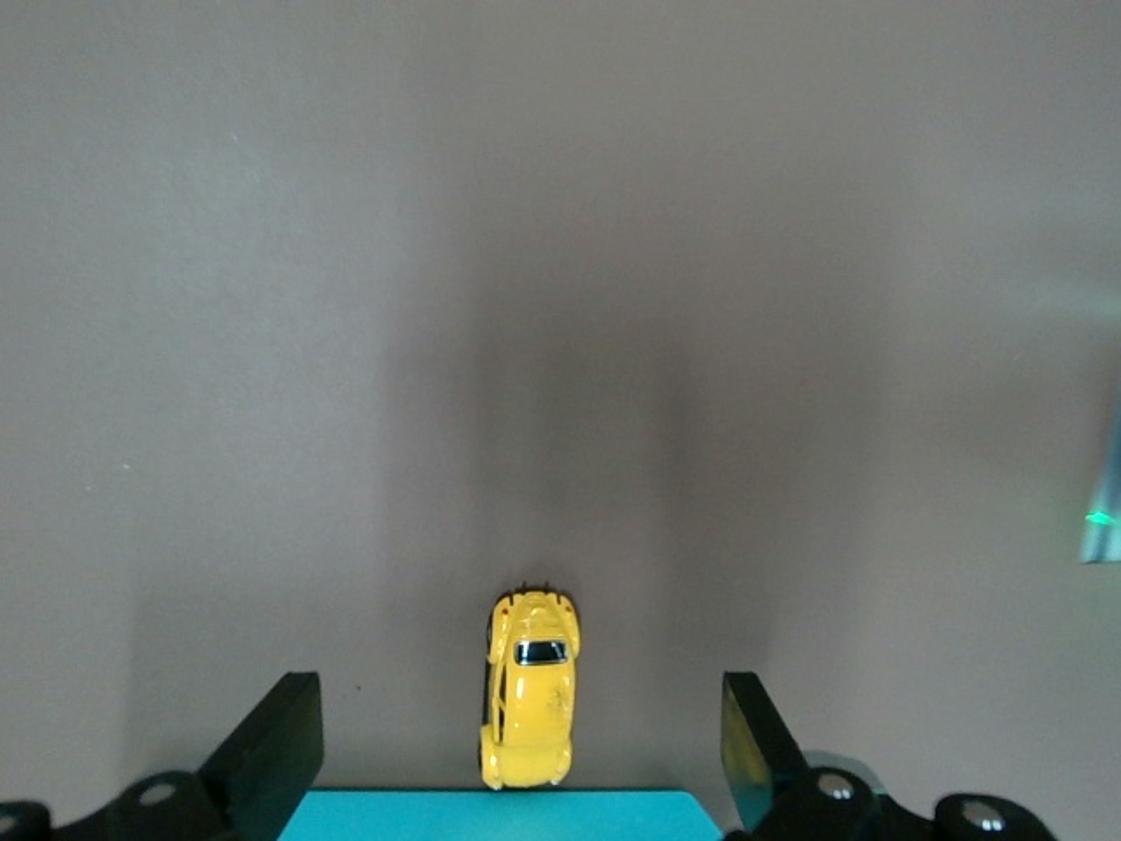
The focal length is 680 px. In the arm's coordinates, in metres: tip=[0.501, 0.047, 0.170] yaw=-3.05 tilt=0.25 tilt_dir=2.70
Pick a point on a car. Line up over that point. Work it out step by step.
Car: at (535, 622)
Where the gripper would land: (467, 482)
Gap right in the picture ≈ 0.028 m
Gap up in the picture ≈ -0.069 m
Picture right, in the arm's axes = (cos(yaw), sin(yaw)) = (cos(-3.05), sin(-3.05)) = (-0.996, -0.091)
Picture up, in the arm's axes = (-sin(yaw), cos(yaw)) = (0.091, -0.996)
Move = gap right × picture right + gap up × picture up = 0.028 × (-0.996, -0.091) + (-0.069) × (0.091, -0.996) = (-0.034, 0.066) m
New position = tip + move = (0.501, 0.047) + (-0.034, 0.066) = (0.467, 0.113) m
Distance to move = √((-0.034)² + 0.066²) = 0.074 m
Lined up before the move (within 0.02 m)? 0.074 ≥ 0.02, so no
